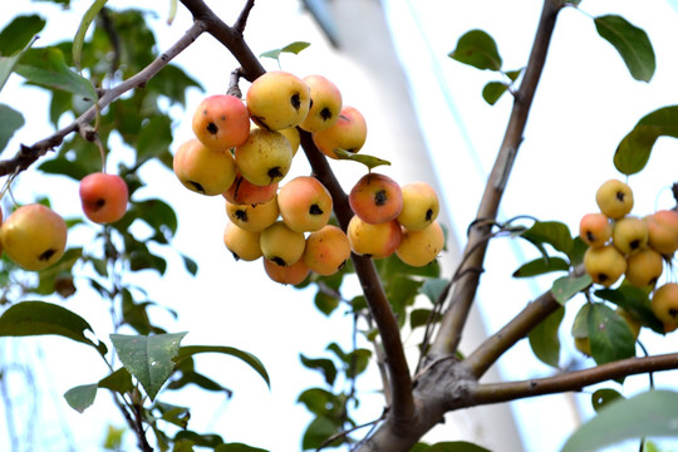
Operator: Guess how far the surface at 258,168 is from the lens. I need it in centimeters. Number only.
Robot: 47.6
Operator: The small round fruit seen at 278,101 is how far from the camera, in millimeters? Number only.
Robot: 469
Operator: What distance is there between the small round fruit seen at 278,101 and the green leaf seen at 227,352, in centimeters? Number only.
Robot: 15.4
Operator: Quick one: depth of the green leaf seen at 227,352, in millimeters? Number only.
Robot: 570
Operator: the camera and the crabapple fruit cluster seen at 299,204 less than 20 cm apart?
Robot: No
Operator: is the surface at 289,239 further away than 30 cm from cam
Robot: Yes
